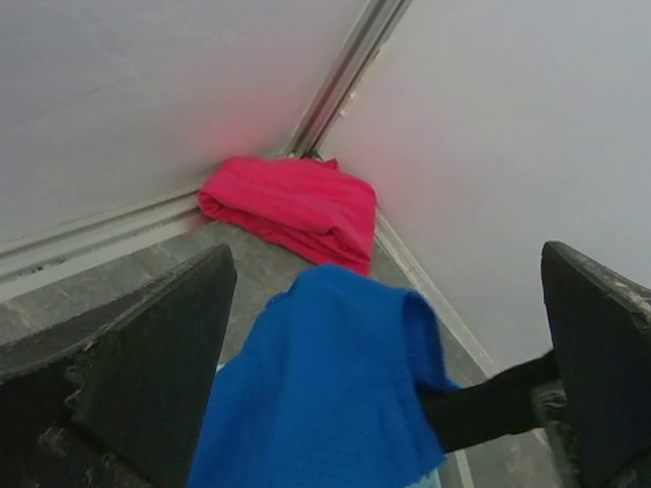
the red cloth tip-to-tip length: 21.1 centimeters
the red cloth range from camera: 61.3 centimeters
